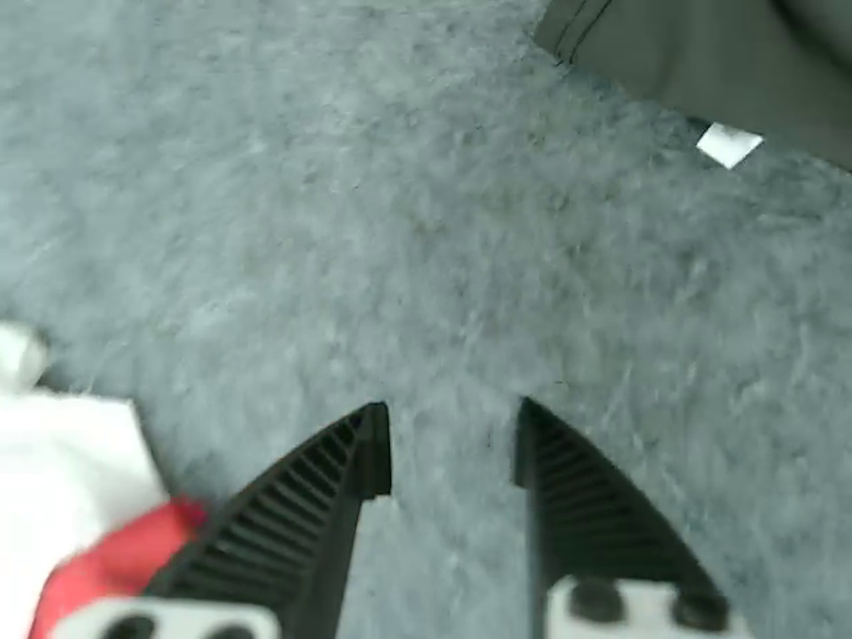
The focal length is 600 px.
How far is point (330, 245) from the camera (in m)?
0.241
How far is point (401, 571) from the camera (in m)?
0.235
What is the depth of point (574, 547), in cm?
8.9
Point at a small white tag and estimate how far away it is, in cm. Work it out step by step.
Pixel: (728, 143)
Edge pixels: (709, 128), (747, 155)
Size in pixels = sqrt((747 - 709)^2 + (155 - 128)^2) = 47 px
Actual size: about 1.7 cm
Depth = focal length * actual size / size in pixels = 600 * 1.7 / 47 = 21.7 cm
